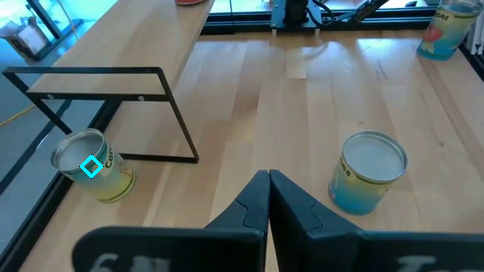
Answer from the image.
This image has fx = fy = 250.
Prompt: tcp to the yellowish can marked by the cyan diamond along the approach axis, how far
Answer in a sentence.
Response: Only counting the approach direction, the yellowish can marked by the cyan diamond is forward of the fingertip plane by 18.0 cm.

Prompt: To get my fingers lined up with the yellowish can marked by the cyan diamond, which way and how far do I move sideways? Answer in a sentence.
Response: Laterally, the yellowish can marked by the cyan diamond lies away from the gripper tips by 20.3 cm left.

